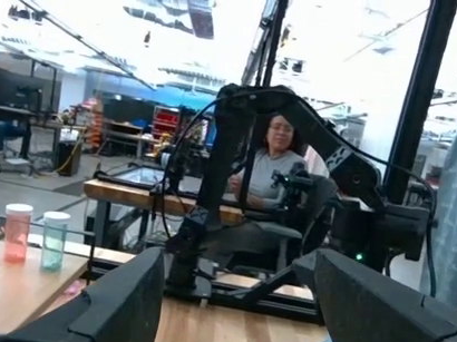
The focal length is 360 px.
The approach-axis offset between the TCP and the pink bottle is 27.2cm.
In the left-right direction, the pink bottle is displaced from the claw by 22.6cm left.
